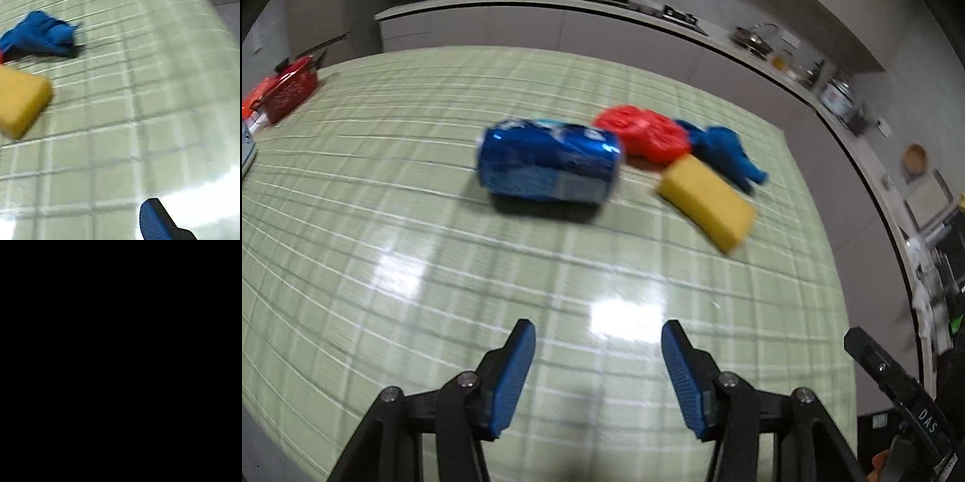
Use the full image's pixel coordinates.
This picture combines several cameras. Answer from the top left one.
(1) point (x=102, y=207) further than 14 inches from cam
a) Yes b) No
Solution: b
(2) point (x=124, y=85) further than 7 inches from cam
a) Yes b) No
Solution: a
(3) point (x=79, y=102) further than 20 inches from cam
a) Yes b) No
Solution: b
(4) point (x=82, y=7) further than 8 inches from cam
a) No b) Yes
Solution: b
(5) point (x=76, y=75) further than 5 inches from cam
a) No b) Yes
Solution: b
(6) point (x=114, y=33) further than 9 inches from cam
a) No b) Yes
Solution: b
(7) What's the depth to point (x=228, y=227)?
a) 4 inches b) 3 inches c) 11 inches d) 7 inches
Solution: d
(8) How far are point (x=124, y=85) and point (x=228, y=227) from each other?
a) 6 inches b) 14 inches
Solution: a
